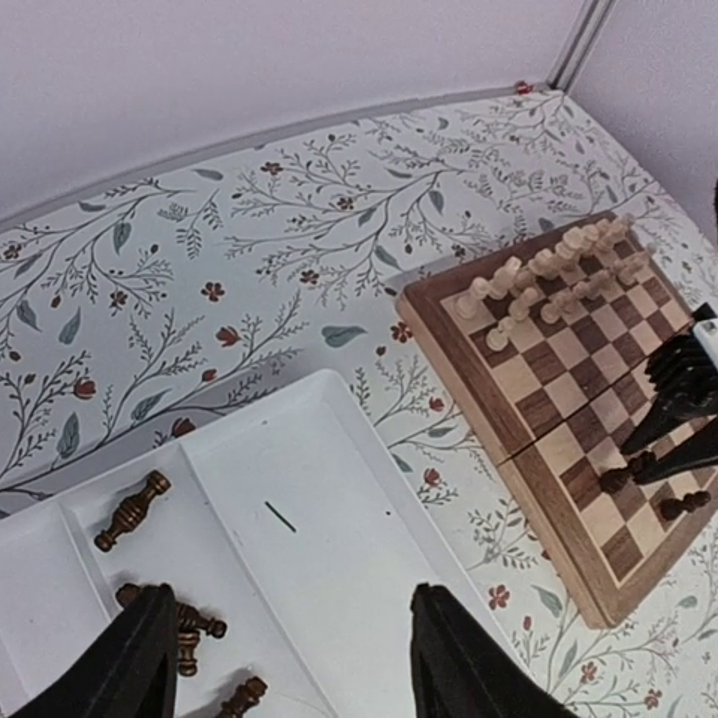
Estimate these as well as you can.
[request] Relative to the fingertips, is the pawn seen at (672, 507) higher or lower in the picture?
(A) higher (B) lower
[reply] (A)
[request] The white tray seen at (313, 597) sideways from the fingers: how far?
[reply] right by 0.4 inches
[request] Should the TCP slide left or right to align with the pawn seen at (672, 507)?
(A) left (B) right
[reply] (B)
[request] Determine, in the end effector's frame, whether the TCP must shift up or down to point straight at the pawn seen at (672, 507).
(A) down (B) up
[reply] (A)
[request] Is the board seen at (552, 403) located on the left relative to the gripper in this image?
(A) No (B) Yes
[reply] (A)
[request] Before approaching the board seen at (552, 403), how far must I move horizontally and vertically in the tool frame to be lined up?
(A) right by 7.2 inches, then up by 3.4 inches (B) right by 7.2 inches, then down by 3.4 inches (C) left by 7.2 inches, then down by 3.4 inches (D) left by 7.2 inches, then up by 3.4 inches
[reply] (B)
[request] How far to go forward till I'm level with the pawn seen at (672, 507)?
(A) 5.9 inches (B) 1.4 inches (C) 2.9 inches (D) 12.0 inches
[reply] (A)
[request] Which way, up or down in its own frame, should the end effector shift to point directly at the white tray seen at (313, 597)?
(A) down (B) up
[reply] (A)
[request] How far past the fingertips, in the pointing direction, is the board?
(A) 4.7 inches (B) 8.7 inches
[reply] (B)
